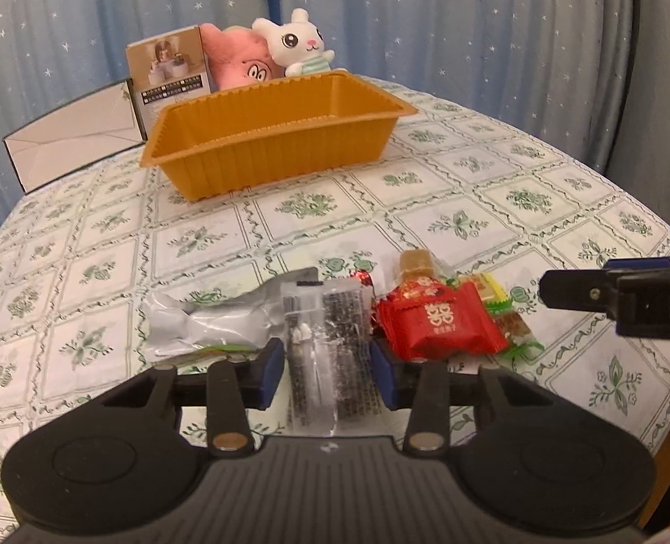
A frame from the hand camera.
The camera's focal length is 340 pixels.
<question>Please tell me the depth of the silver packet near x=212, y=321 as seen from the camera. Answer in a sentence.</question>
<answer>Measured from the camera, the silver packet near x=212, y=321 is 17.7 centimeters away.</answer>
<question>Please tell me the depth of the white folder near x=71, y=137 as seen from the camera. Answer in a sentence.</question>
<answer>Measured from the camera, the white folder near x=71, y=137 is 40.7 centimeters away.</answer>
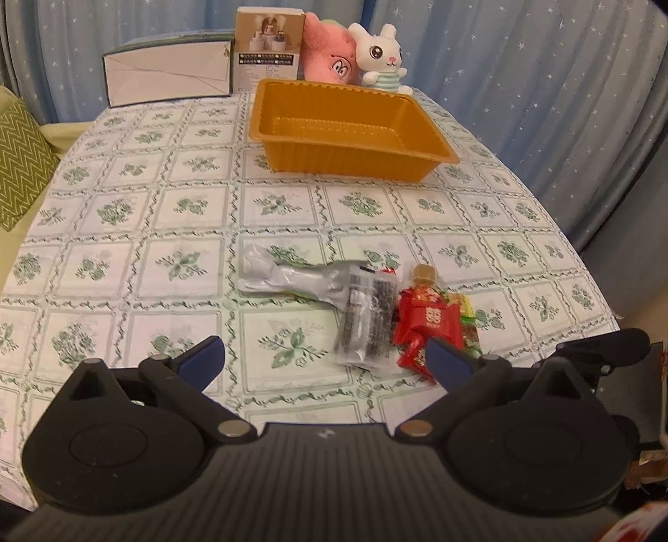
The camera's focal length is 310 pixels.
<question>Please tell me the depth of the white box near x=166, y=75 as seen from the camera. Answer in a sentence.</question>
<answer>Measured from the camera, the white box near x=166, y=75 is 46.7 centimeters away.</answer>
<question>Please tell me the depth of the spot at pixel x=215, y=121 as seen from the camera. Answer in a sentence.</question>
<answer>Measured from the camera, the spot at pixel x=215, y=121 is 46.3 centimeters away.</answer>
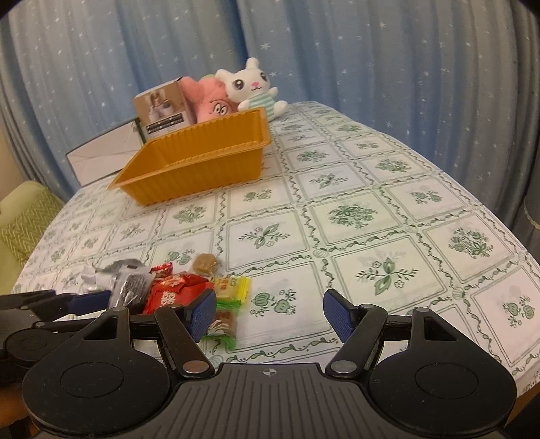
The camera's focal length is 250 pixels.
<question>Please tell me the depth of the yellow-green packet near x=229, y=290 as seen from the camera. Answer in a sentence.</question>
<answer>Measured from the camera, the yellow-green packet near x=229, y=290 is 21.2 centimeters away.</answer>
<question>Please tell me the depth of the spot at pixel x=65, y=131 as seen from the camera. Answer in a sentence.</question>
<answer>Measured from the camera, the spot at pixel x=65, y=131 is 91.9 centimeters away.</answer>
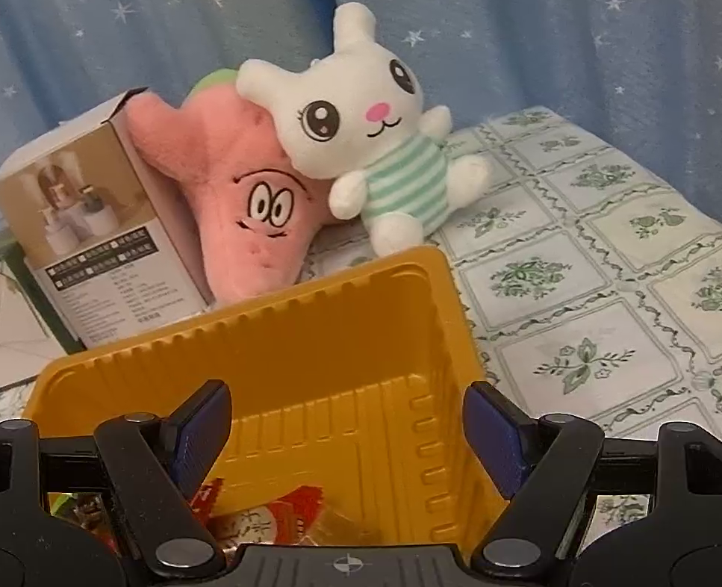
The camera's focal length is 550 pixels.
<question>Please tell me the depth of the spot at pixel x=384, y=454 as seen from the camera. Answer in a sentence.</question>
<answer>Measured from the camera, the spot at pixel x=384, y=454 is 28.1 centimeters away.</answer>
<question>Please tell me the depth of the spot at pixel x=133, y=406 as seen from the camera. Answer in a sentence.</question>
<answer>Measured from the camera, the spot at pixel x=133, y=406 is 33.3 centimeters away.</answer>
